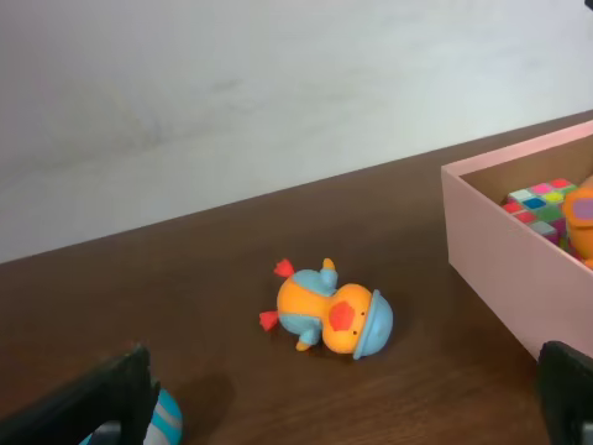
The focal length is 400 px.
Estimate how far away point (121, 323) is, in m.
0.411
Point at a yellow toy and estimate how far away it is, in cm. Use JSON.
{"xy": [344, 314], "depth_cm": 29.2}
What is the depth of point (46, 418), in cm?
6.3
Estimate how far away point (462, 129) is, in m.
0.631
